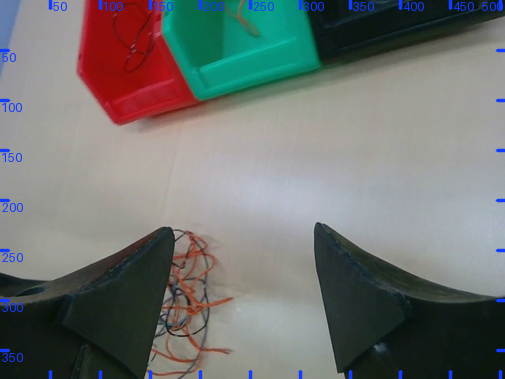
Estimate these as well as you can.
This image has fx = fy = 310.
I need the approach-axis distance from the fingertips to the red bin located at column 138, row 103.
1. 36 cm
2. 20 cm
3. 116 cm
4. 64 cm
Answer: 2
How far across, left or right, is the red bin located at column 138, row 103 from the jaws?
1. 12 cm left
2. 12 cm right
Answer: 1
